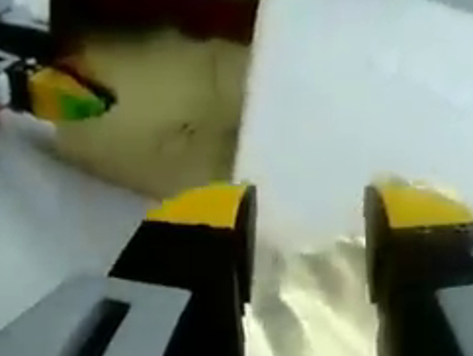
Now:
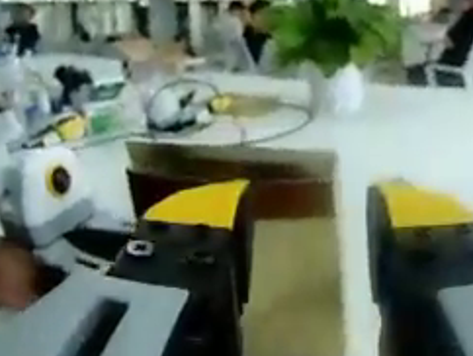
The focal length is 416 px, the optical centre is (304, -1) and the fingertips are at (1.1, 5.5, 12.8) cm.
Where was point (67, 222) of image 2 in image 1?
out of view
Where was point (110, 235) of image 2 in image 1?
[23, 33]
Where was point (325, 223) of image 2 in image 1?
[245, 45]
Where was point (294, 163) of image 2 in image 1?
out of view
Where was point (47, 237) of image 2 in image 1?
out of view
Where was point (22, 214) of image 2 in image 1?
out of view
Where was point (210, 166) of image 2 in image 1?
out of view
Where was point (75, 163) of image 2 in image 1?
out of view
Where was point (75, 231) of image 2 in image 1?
out of view
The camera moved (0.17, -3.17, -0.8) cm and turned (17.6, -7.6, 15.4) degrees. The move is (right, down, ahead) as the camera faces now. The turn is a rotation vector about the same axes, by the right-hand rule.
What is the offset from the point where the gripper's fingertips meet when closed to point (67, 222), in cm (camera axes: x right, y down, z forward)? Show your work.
In image 1: out of view, so can't triangulate
Depth ≈ 24.2 cm
Right of the camera ≈ -17.9 cm
Down from the camera ≈ 16.8 cm
Offset = (right, down, depth) − fingertips = (-17.9, 16.8, 24.2) − (1.1, 5.5, 12.8) = (-19.0, 11.3, 11.4) cm
Between the fingers? no
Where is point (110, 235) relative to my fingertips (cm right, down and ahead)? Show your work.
In image 1: (23, 33)
Lens distortion: too large to triangulate
Depth ≈ 25.4 cm
Right of the camera ≈ -14.8 cm
Down from the camera ≈ 18.1 cm
Offset = (right, down, depth) − fingertips = (-14.8, 18.1, 25.4) − (1.1, 5.5, 12.8) = (-15.9, 12.6, 12.6) cm
Between the fingers? no
